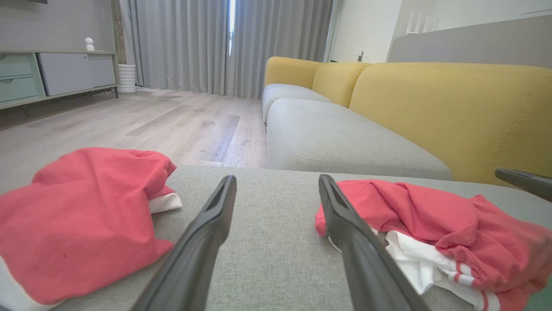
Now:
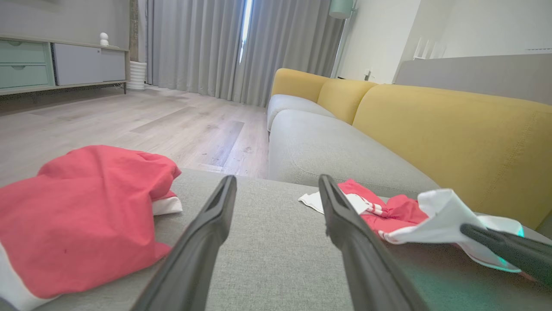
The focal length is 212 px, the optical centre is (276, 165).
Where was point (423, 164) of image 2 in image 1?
[423, 140]
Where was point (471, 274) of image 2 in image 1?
hidden
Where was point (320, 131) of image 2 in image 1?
[317, 116]
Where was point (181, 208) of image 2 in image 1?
[180, 204]
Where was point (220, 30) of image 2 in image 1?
[206, 23]
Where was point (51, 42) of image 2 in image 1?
[36, 52]
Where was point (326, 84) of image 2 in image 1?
[319, 68]
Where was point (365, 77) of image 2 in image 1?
[359, 58]
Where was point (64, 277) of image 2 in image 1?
[66, 281]
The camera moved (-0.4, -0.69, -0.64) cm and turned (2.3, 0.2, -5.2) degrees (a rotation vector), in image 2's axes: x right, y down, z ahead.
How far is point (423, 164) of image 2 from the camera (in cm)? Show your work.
Match in image 1: (423, 140)
Lens distortion: small
Corrected for the turn = (423, 140) rotated by (-2.3, -0.2, 5.2) degrees = (423, 162)
Disparity in y = 162 - 164 = -2 px, too small to triangulate
Depth: about 85.8 cm
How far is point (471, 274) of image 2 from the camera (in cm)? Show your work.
Match in image 1: hidden, so can't triangulate
Depth: about 26.6 cm
